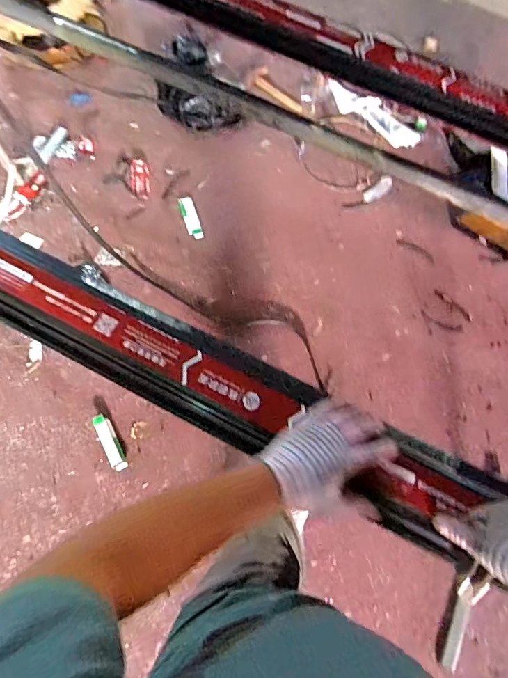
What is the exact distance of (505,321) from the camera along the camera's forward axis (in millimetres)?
1815

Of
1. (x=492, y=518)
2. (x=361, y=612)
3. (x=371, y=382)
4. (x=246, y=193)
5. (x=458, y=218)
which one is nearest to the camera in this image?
(x=492, y=518)

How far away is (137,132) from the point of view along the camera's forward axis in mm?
2032

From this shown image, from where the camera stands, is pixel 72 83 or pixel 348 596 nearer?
pixel 348 596

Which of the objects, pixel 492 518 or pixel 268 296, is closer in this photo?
pixel 492 518

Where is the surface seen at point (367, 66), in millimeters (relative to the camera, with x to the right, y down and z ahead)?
(214, -512, 855)

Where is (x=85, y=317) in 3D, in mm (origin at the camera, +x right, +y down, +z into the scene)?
(-237, -30, 642)

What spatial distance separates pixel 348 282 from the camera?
5.839 ft

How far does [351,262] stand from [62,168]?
1286 millimetres

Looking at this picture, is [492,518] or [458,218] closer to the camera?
[492,518]

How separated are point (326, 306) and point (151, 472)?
0.900m

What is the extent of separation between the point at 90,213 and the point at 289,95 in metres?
1.081

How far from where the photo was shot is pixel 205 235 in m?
1.850

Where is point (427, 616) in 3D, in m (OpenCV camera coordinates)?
(0.536, 0.856, 1.404)

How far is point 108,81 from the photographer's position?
2.020m

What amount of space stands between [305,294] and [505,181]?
1.072m

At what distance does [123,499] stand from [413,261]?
1.416 meters

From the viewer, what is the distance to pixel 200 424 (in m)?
0.666

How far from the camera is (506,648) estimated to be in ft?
4.524

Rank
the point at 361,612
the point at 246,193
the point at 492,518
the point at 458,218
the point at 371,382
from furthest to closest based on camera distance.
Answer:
the point at 246,193
the point at 458,218
the point at 371,382
the point at 361,612
the point at 492,518

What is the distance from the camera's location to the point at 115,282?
1.757 metres

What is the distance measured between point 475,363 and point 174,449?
1.173 meters

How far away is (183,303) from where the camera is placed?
1729mm
